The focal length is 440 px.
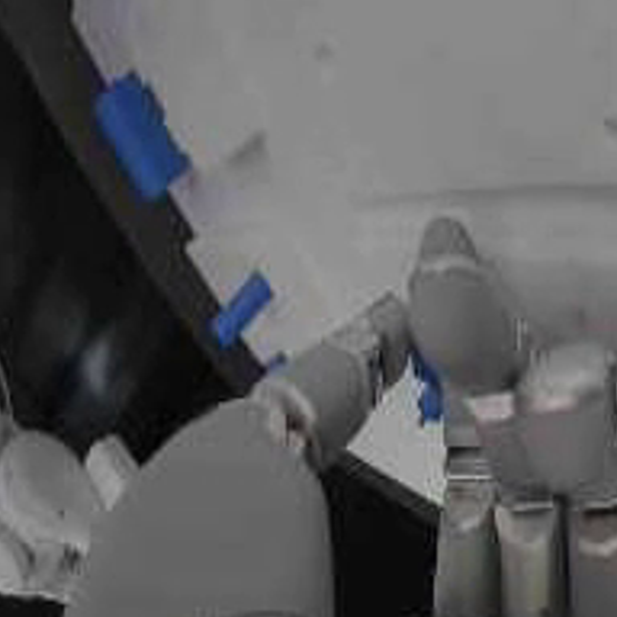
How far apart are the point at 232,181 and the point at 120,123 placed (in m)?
0.07

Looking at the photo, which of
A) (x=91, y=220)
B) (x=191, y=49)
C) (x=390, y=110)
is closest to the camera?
(x=390, y=110)

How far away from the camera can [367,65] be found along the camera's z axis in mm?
119

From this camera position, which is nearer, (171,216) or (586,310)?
(586,310)

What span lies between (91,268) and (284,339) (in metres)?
0.53

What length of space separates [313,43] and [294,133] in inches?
1.75

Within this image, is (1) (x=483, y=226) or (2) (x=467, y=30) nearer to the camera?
(2) (x=467, y=30)

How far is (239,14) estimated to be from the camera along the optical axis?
155mm

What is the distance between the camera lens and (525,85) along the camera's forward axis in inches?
3.35

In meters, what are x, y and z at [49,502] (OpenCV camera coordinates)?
(-0.182, 0.096, 0.271)

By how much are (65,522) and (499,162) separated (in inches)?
12.25

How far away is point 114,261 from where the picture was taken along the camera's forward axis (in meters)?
0.71

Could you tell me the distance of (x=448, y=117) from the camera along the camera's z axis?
0.11 m

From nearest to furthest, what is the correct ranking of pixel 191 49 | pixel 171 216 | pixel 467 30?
pixel 467 30 < pixel 191 49 < pixel 171 216

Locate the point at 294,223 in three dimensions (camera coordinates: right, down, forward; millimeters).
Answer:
(-7, -33, 220)

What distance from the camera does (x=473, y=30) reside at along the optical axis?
0.289 feet

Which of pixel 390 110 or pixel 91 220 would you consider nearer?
pixel 390 110

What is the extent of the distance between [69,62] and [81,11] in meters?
0.12

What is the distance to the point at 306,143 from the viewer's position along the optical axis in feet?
0.57

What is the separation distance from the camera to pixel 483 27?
0.282ft

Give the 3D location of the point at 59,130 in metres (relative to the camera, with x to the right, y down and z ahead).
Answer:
(-0.372, -0.211, 0.602)

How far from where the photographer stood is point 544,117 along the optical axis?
86mm
